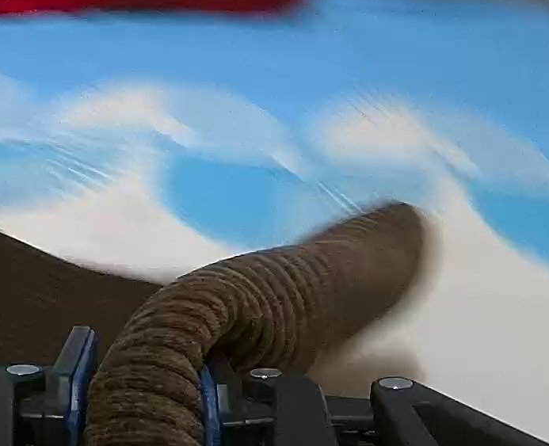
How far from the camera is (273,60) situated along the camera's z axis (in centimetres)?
77.0

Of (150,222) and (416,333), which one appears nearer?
(416,333)

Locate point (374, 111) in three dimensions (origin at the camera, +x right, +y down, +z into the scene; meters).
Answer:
(0.115, -0.123, 0.653)

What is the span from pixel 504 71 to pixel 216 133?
45.5 cm

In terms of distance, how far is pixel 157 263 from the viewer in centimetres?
42.2

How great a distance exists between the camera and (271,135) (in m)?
0.592

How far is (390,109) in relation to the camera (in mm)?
659

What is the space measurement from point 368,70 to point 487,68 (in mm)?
188

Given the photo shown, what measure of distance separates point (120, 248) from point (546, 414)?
12.65 inches

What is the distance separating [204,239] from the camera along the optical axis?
450mm

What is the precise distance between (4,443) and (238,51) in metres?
0.770

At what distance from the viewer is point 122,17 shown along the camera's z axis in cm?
91.0

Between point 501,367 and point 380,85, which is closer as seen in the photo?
point 501,367

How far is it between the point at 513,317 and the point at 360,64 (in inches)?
18.48

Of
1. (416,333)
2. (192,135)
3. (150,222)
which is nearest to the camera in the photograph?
(416,333)

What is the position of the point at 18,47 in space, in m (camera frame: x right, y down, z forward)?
(-0.372, -0.264, 0.791)

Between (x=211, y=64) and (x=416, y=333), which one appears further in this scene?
(x=211, y=64)

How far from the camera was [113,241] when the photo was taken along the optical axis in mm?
441

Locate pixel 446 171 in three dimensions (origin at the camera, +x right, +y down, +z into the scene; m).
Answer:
(0.167, -0.048, 0.553)

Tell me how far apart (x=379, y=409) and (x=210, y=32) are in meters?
0.835

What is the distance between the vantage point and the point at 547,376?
13.74 inches

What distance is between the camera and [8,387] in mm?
85

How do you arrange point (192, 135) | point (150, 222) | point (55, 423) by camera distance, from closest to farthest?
point (55, 423) → point (150, 222) → point (192, 135)
